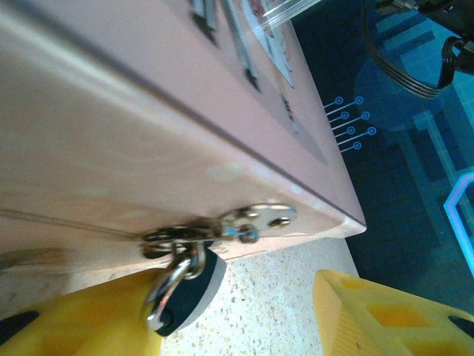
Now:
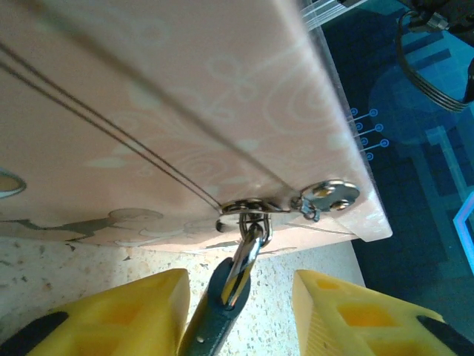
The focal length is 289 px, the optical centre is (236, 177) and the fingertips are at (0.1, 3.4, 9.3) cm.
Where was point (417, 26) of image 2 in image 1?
[384, 6]
